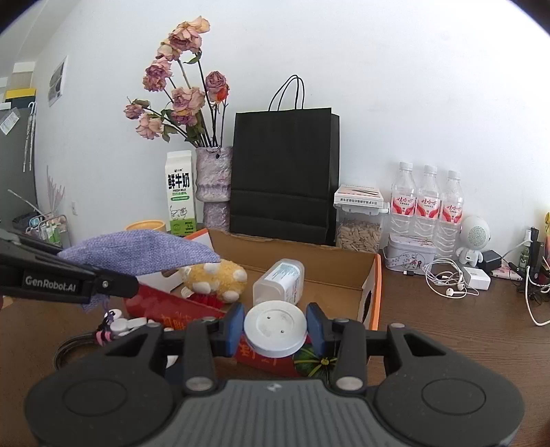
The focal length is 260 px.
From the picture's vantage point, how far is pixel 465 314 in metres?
0.331

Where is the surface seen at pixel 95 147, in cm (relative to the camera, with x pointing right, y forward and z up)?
(-93.4, 100.6, 52.4)

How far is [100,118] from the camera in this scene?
93.9 cm

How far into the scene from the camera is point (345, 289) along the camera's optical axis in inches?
16.35

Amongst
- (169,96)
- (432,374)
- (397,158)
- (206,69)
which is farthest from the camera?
(169,96)

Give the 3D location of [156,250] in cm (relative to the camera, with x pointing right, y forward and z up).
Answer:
(-9.5, 18.8, -0.2)

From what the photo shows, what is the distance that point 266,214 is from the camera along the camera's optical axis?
0.607 meters

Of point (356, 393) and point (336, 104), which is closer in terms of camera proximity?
point (356, 393)

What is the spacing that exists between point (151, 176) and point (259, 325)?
93.4cm

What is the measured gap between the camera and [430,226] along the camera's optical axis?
1.678 ft

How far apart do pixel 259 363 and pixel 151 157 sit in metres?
0.894

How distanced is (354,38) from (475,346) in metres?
0.718

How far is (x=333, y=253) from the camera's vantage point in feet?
1.349

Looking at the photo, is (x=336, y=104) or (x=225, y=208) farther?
(x=225, y=208)

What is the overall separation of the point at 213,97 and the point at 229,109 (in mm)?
189

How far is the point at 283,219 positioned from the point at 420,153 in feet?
1.235

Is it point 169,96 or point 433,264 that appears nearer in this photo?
point 433,264

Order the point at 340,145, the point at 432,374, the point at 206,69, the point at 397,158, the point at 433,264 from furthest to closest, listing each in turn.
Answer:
1. the point at 206,69
2. the point at 340,145
3. the point at 397,158
4. the point at 433,264
5. the point at 432,374

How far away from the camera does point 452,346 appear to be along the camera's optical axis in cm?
26.6

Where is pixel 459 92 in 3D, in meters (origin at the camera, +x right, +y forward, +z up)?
(0.452, 0.415, 0.382)

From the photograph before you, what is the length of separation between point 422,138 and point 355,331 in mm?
601

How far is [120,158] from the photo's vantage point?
0.936 meters

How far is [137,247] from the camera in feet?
0.577
